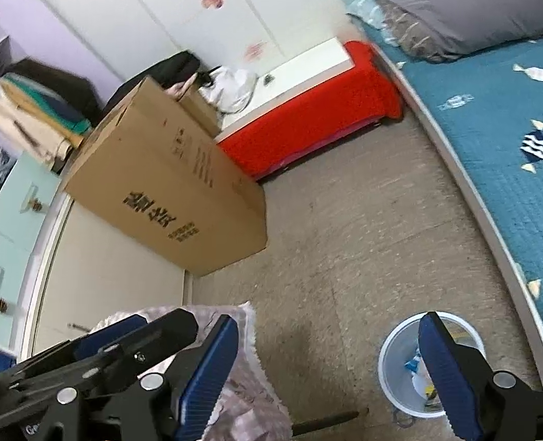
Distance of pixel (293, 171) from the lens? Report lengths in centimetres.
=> Roughly 158 centimetres.
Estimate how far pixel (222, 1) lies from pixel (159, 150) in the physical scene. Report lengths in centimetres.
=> Roughly 79 centimetres.
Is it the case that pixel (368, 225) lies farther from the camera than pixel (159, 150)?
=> Yes.
